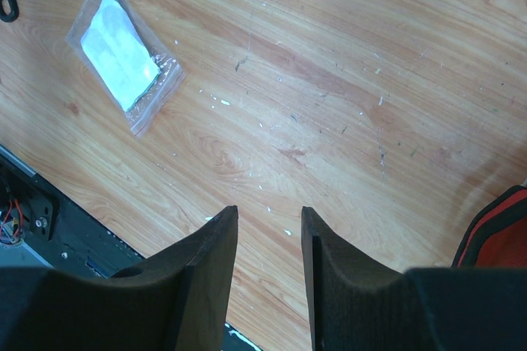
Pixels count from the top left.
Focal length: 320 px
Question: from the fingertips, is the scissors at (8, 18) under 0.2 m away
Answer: no

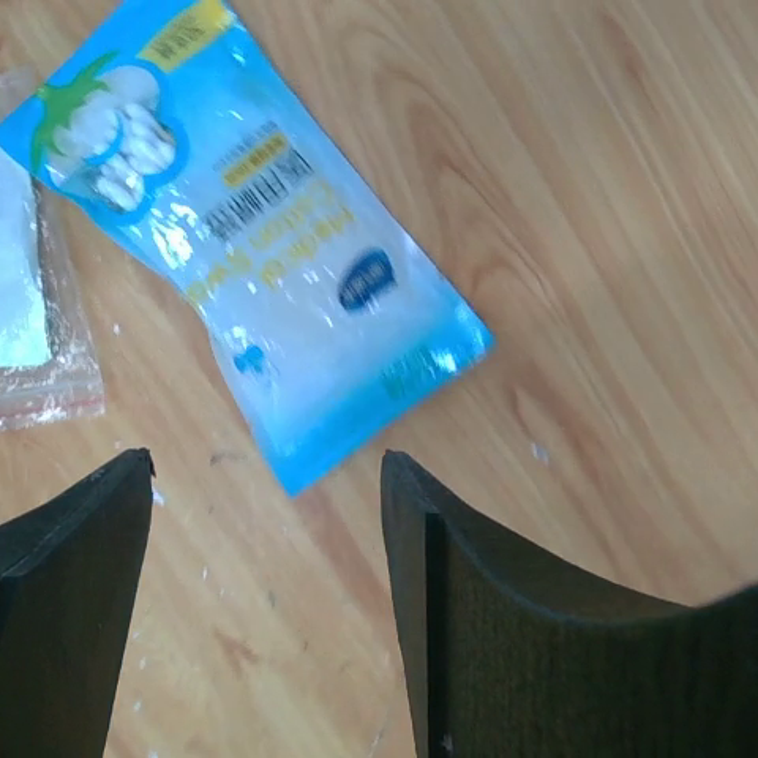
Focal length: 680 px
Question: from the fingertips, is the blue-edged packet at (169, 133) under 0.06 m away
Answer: no

